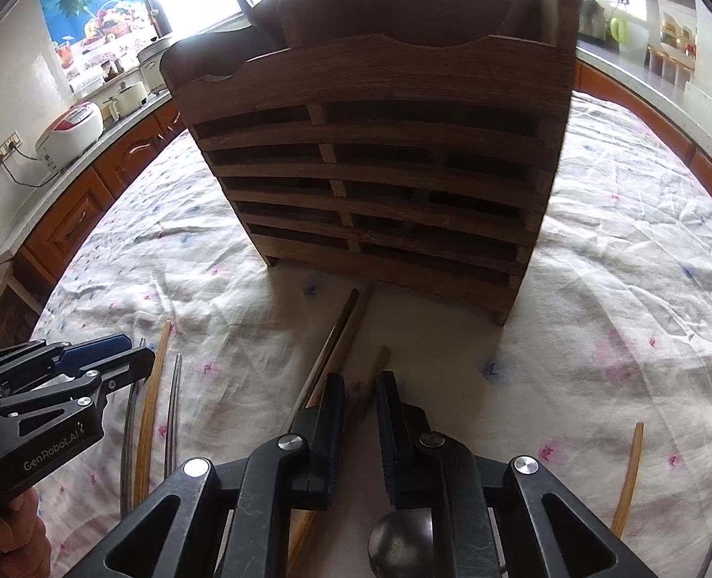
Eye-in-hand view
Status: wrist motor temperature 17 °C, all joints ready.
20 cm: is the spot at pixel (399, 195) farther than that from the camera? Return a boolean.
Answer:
false
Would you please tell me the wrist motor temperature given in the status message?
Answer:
The wrist motor temperature is 17 °C.
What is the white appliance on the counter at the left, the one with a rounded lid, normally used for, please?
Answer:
Cooking rice
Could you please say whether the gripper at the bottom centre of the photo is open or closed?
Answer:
The gripper is open, with a gap between its two jaws.
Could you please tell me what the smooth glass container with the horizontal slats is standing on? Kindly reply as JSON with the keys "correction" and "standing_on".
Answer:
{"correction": "The slatted container is made of wood, not glass.", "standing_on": "a pale cloth with small coloured marks"}
